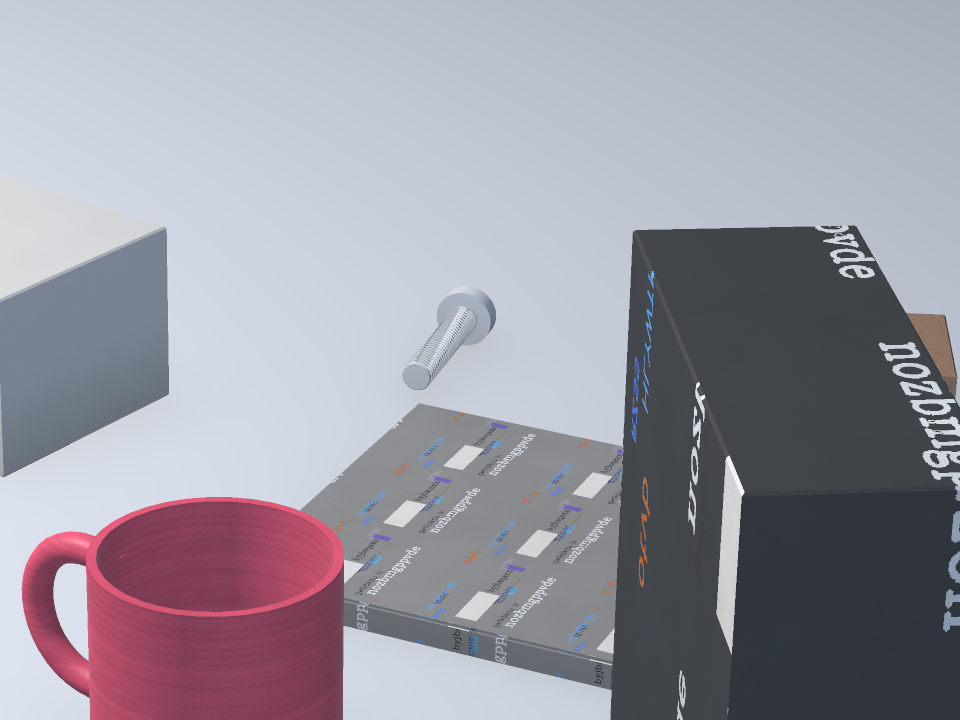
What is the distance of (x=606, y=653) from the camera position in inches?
43.69

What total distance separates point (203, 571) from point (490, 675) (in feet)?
0.37

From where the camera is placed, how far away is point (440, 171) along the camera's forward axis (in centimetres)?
153.5

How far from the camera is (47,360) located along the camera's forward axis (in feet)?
4.08

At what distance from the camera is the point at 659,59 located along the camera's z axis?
1684 mm

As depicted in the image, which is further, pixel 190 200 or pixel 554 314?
pixel 190 200

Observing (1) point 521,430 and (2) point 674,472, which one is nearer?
(2) point 674,472

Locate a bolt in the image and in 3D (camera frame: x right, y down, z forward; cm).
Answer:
(454, 330), at (-1.0, -1.2, 133.3)

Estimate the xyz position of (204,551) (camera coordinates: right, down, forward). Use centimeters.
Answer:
(-8.6, 6.0, 105.7)

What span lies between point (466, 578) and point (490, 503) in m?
0.06

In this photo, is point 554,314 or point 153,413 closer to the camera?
point 153,413

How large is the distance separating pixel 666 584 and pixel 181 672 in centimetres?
17.5

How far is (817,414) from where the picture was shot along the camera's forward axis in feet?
2.69

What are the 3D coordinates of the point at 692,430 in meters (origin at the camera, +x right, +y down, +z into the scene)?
(0.053, 0.018, 0.842)

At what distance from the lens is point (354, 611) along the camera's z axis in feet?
3.74

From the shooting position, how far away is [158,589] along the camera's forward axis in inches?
41.59

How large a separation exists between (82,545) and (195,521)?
1.42 inches

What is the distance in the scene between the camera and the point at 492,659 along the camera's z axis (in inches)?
44.23
